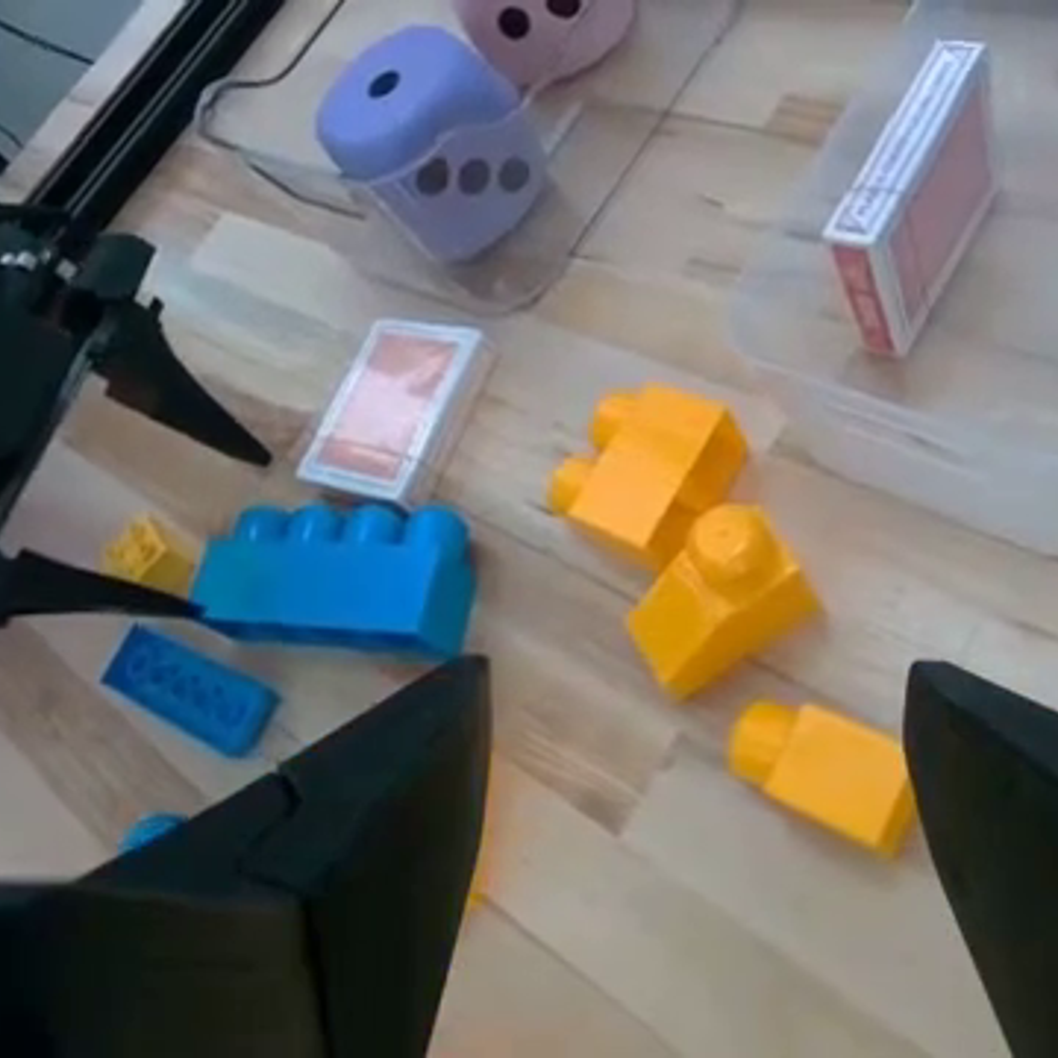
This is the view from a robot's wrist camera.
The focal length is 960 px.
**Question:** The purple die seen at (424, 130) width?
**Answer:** Around 105 millimeters across.

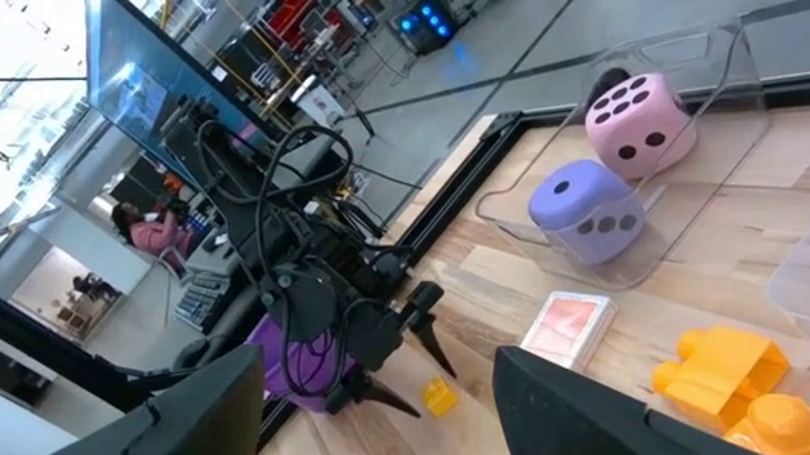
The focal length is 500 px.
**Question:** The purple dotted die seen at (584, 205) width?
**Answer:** Around 103 millimeters across.

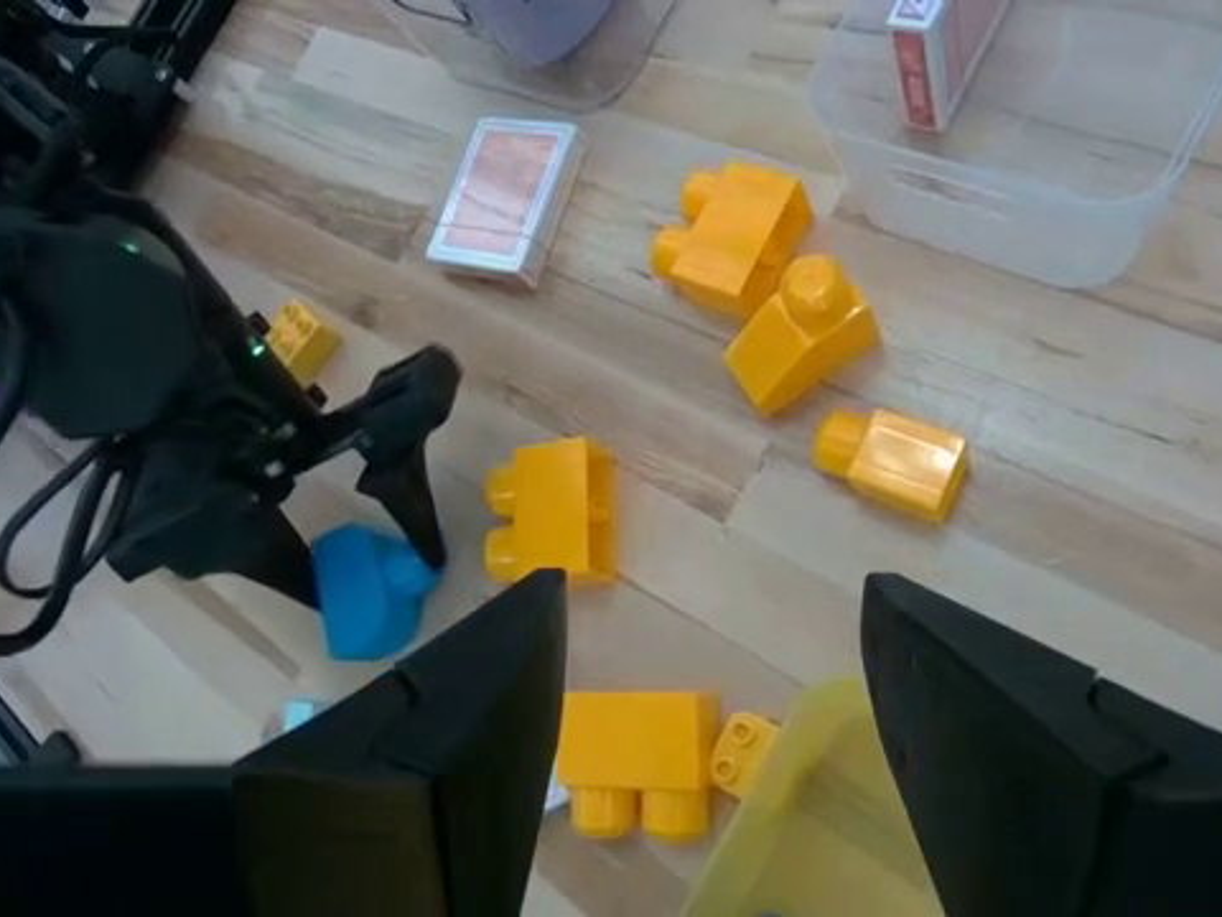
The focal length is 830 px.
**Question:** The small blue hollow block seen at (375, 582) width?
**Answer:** Around 54 millimeters across.

